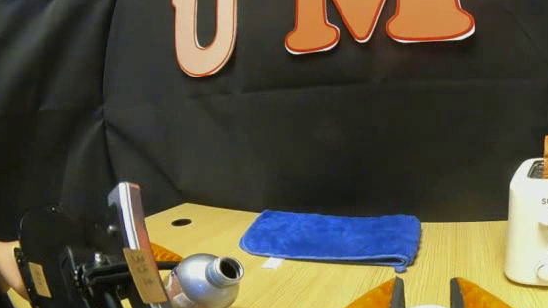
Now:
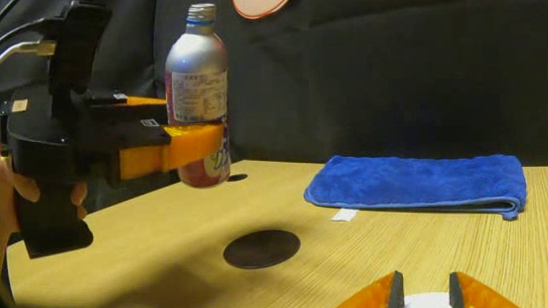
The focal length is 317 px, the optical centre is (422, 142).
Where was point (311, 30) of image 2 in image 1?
[243, 95]
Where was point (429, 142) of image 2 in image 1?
[343, 199]
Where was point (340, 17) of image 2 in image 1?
[267, 87]
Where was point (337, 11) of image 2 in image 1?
[265, 81]
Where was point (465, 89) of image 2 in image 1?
[370, 158]
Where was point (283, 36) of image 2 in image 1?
[219, 97]
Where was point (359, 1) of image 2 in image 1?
[285, 73]
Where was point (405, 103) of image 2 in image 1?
[322, 167]
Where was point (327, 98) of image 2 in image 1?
[257, 157]
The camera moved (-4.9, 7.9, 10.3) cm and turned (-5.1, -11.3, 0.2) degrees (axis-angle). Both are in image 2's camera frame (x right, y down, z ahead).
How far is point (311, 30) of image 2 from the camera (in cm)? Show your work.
Match in image 1: (243, 95)
Lens distortion: too large to triangulate
Depth by eye ≈ 56.7 cm
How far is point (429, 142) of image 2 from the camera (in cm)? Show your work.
Match in image 1: (343, 199)
Lens distortion: too large to triangulate
Depth by eye ≈ 57.3 cm
